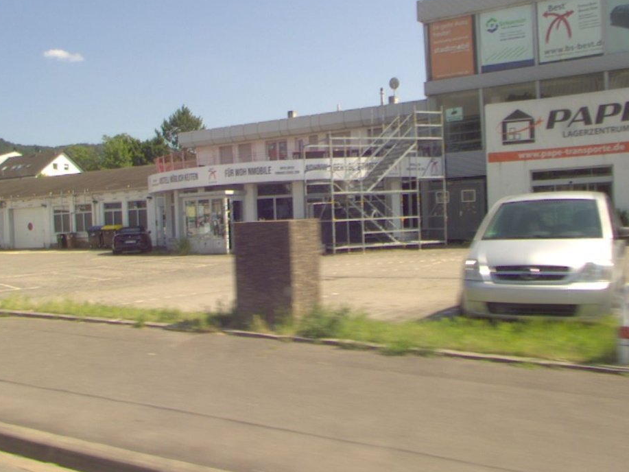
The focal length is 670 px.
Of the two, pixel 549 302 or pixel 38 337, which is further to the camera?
pixel 38 337

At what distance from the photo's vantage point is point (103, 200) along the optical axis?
149 ft

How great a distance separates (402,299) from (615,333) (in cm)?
568

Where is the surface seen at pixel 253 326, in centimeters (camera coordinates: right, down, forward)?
(-69, 96, 746)

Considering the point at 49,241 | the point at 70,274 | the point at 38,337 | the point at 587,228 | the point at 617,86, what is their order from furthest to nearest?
the point at 49,241 → the point at 617,86 → the point at 70,274 → the point at 587,228 → the point at 38,337

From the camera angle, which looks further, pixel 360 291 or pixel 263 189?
pixel 263 189

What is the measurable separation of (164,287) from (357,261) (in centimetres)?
911

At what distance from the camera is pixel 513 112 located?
2898cm

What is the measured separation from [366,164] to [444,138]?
7.94 metres

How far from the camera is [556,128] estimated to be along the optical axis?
92.9ft

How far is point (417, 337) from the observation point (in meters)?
6.98

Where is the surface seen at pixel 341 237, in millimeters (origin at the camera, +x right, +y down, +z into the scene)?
(1106, 32, 28671)

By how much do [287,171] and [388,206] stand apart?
5.06 meters

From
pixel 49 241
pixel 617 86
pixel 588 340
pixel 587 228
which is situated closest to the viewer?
pixel 588 340

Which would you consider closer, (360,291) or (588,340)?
(588,340)

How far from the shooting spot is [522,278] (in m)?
7.52

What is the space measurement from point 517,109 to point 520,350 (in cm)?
2445

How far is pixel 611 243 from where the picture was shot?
24.5ft

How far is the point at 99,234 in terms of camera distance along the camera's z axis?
4406 cm

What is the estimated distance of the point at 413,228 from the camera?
104 ft

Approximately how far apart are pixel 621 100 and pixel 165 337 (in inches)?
973

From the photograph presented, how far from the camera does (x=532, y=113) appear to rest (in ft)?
94.0

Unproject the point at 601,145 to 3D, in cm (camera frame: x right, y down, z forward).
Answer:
(1131, -347, 2754)
